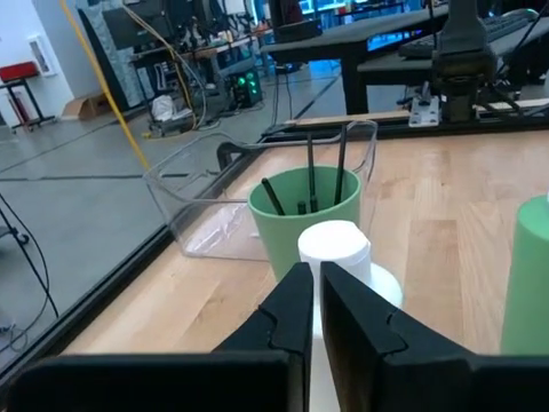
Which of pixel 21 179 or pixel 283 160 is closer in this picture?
pixel 283 160

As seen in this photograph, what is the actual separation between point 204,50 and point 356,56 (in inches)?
149.88

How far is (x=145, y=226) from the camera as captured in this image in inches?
97.62

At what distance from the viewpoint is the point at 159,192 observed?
41.7cm

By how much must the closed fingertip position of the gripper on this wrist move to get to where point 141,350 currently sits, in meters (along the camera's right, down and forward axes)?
(-0.132, 0.111, 0.224)

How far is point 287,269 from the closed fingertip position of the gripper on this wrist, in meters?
0.18

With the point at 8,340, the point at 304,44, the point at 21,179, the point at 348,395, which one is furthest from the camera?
the point at 21,179

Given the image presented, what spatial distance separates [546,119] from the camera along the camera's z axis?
57.5 centimetres

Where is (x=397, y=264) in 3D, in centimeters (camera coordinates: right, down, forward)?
(12.3, 5.9, 36.9)

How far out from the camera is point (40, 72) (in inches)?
218.43

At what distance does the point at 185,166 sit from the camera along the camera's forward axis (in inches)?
22.07

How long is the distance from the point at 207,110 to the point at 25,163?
235.3cm

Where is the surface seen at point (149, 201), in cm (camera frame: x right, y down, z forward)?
(-95.8, -3.0, 284.3)

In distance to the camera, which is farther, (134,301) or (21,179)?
(21,179)

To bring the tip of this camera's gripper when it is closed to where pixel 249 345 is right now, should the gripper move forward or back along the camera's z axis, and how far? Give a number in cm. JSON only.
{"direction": "back", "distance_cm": 4.9}

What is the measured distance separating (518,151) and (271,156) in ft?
1.33

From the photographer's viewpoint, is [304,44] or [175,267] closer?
[175,267]

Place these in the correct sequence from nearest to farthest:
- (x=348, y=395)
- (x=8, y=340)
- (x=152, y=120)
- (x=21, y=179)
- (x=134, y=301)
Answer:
(x=348, y=395)
(x=134, y=301)
(x=8, y=340)
(x=21, y=179)
(x=152, y=120)

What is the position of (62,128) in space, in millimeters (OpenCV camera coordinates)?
(-3207, -1167, 5601)

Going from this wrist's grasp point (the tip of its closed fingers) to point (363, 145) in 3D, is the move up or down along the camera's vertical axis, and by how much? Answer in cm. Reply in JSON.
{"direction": "up", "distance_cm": 12.9}

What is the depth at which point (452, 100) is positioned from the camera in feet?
2.08

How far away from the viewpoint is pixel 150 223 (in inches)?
97.65

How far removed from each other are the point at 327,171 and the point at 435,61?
439mm

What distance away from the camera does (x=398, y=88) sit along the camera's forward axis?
3.460 feet

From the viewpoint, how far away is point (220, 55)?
480.5 centimetres

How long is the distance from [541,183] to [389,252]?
22.8 cm

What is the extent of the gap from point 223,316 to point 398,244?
0.20m
